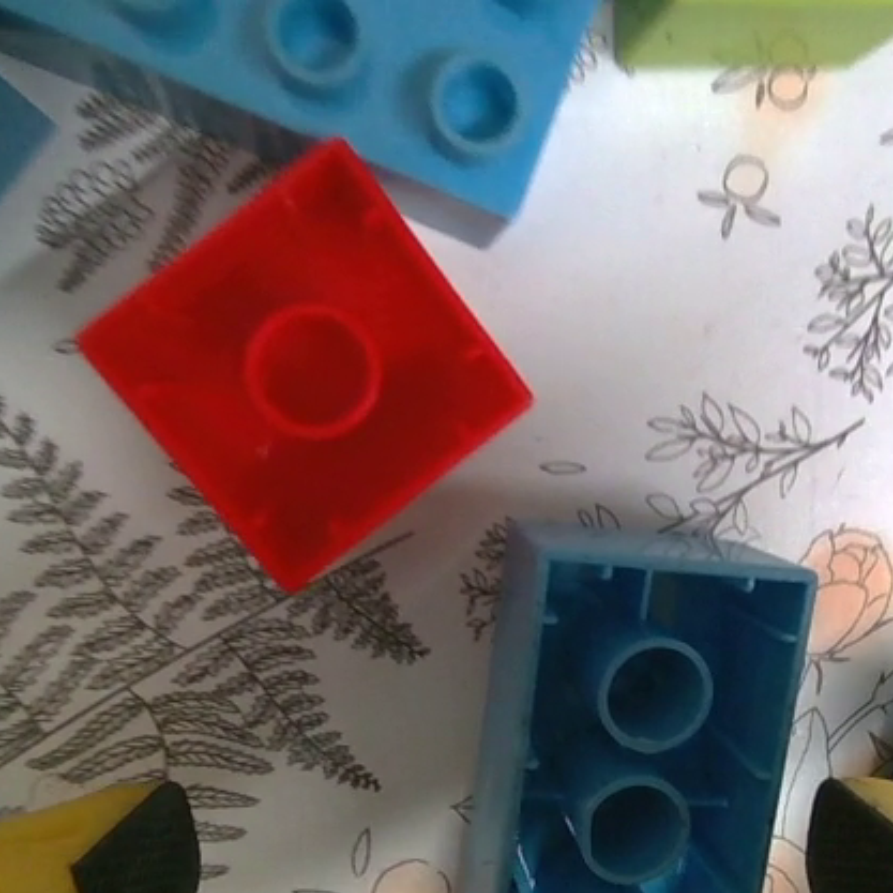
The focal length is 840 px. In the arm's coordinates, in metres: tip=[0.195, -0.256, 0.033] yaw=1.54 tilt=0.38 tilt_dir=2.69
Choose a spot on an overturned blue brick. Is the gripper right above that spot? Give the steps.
Overturned blue brick: pixel (639, 793)
Spot straight below the gripper: (500, 820)
Error right in the picture ≈ 0.018 m
Error up in the picture ≈ 0.000 m
Picture right, in the arm's axes = (cos(yaw), sin(yaw)) = (cos(1.54), sin(1.54)) = (0.031, 1.000)
Picture up, in the arm's axes = (-sin(yaw), cos(yaw)) = (-1.000, 0.031)
Move = error right × picture right + error up × picture up = 0.018 × (0.031, 1.000) + 0.000 × (-1.000, 0.031) = (0.001, 0.018) m
New position = tip + move = (0.195, -0.256) + (0.001, 0.018) = (0.196, -0.238) m
Length of the move = √(0.001² + 0.018²) = 0.018 m
Lined up (within 0.02 m)? 0.018 < 0.02, so yes
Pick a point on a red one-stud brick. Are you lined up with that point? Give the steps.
Red one-stud brick: pixel (307, 365)
Spot straight below the gripper: (500, 820)
Error right in the picture ≈ -0.019 m
Error up in the picture ≈ 0.050 m
Picture right, in the arm's axes = (cos(yaw), sin(yaw)) = (cos(1.54), sin(1.54)) = (0.031, 1.000)
Picture up, in the arm's axes = (-sin(yaw), cos(yaw)) = (-1.000, 0.031)
Move = error right × picture right + error up × picture up = -0.019 × (0.031, 1.000) + 0.050 × (-1.000, 0.031) = (-0.051, -0.017) m
New position = tip + move = (0.195, -0.256) + (-0.051, -0.017) = (0.144, -0.273) m
Length of the move = √((-0.051)² + (-0.017)²) = 0.054 m
Lined up (within 0.02 m)? 0.054 ≥ 0.02, so no
